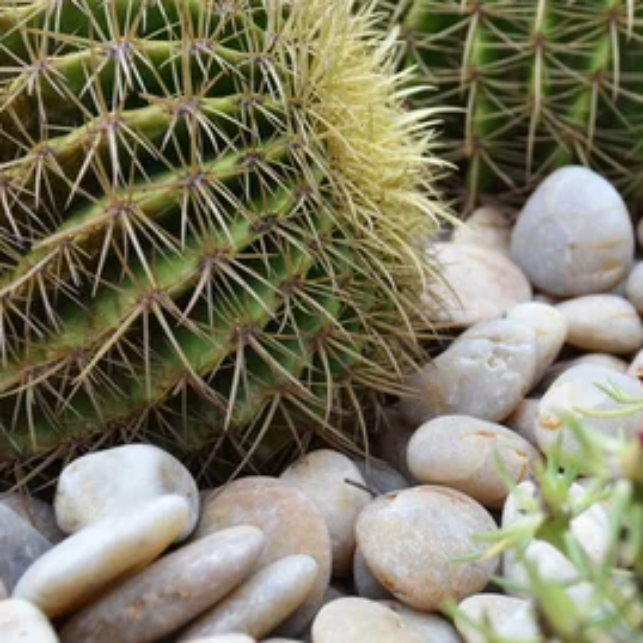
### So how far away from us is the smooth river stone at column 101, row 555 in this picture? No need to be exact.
~580 mm

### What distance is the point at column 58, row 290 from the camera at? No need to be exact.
~641 mm

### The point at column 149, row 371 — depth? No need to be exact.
~639 mm

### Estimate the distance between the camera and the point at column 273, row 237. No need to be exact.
~652 mm

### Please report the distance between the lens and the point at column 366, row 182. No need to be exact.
~676 mm

